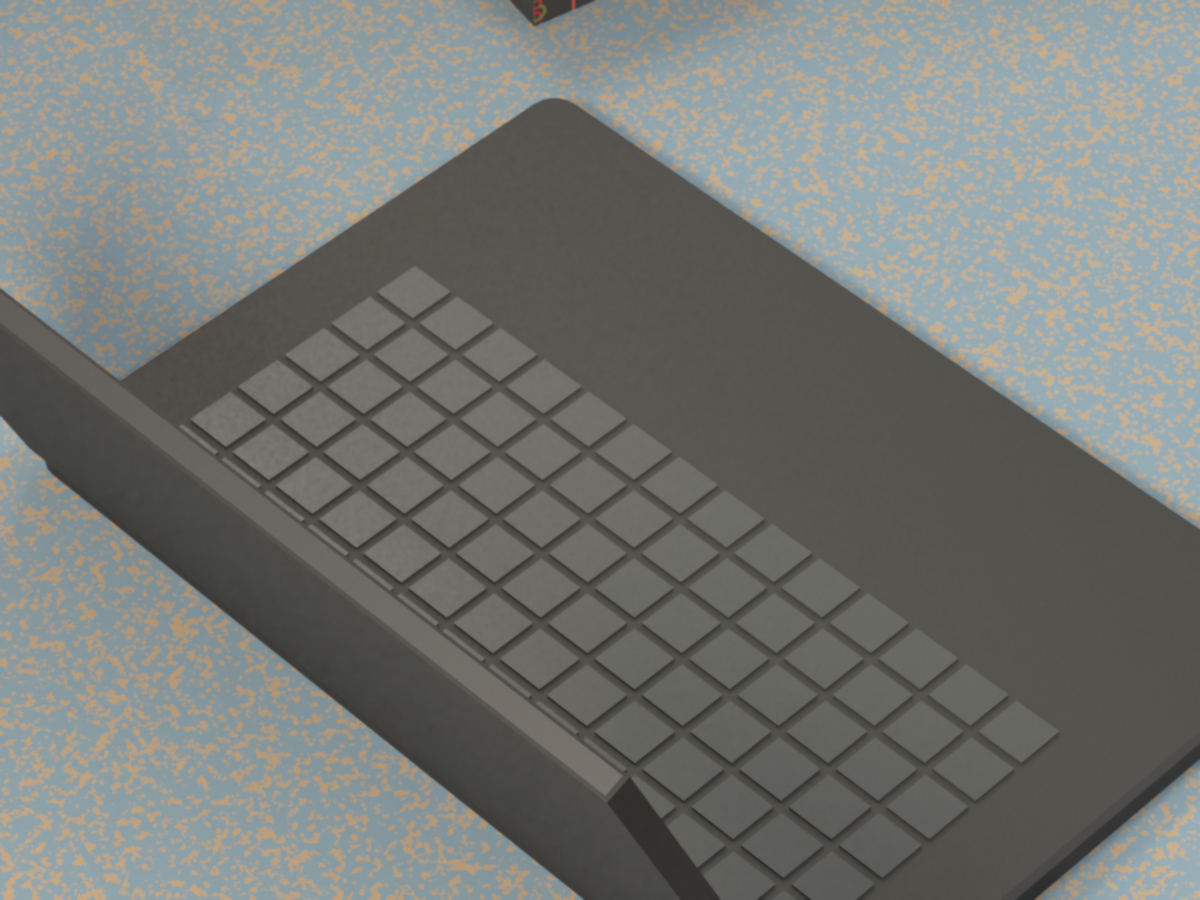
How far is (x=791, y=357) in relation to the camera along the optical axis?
137.6 cm

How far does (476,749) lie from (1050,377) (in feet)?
1.03

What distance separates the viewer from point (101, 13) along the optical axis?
4.931ft

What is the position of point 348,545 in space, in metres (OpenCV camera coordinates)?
(-0.073, 0.028, 1.325)

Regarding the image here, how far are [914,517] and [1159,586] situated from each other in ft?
0.24

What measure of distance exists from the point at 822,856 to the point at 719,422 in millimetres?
166

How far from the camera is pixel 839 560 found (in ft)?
4.33

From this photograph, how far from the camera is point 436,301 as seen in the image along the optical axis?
139.2cm

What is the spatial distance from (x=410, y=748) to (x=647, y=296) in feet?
0.64

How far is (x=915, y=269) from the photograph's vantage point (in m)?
1.42

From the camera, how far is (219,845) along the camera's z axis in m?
1.26

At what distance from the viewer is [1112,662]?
1.29m

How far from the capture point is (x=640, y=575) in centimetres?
131.5

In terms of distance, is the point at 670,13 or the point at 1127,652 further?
the point at 670,13

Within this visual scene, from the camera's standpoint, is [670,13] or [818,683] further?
[670,13]

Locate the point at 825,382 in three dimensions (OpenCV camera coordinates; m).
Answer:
(0.068, -0.020, 1.369)

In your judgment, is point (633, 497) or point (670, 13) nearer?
point (633, 497)

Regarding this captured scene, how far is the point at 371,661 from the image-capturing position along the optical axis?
1.15m

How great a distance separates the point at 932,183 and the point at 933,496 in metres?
0.15

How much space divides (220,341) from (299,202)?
0.08m

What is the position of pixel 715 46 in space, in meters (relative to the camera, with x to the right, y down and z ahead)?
(0.038, -0.132, 1.491)
